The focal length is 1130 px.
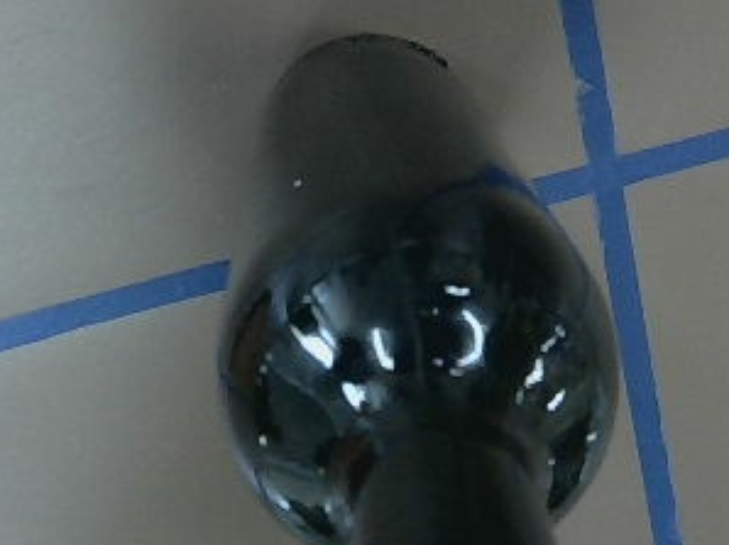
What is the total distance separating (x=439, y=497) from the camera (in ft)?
0.527

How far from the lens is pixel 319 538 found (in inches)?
7.93

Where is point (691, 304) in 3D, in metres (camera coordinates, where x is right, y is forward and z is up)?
(0.108, 0.373, -0.010)

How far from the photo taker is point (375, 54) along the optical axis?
312mm

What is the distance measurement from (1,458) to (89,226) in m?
0.089

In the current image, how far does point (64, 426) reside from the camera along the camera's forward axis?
374 millimetres

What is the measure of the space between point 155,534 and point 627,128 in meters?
0.209

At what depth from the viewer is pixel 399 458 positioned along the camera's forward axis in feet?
0.566

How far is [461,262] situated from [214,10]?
16.1 centimetres

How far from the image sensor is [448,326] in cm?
18.6

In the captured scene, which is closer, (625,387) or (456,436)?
(456,436)

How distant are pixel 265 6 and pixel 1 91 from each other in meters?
0.080

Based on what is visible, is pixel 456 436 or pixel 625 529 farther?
pixel 625 529

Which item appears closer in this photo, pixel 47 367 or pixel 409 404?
pixel 409 404

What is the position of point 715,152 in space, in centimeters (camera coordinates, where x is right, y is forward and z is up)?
(11.0, 35.3, 3.7)

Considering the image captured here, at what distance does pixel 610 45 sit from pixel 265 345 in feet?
0.601

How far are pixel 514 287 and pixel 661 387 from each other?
211 mm

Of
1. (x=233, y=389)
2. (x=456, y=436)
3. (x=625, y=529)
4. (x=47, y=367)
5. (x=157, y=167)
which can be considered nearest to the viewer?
(x=456, y=436)

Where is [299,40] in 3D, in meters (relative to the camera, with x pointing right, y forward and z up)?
(-0.019, 0.328, 0.067)

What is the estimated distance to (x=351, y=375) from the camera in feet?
0.615

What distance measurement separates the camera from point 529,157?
348 mm

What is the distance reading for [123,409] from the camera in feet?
1.224

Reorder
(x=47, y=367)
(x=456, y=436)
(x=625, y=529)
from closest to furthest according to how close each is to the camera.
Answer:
1. (x=456, y=436)
2. (x=47, y=367)
3. (x=625, y=529)
